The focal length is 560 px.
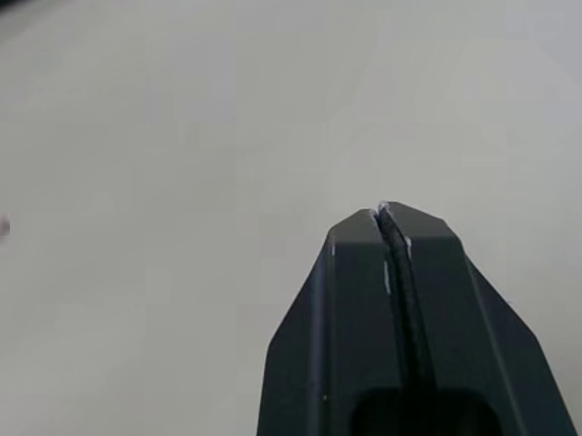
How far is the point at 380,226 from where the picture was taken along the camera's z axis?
8.1 centimetres

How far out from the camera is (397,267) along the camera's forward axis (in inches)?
2.78

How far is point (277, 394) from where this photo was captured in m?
0.060

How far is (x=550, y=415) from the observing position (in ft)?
0.188

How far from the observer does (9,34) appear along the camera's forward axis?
0.186 metres

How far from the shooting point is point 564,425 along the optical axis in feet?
0.187
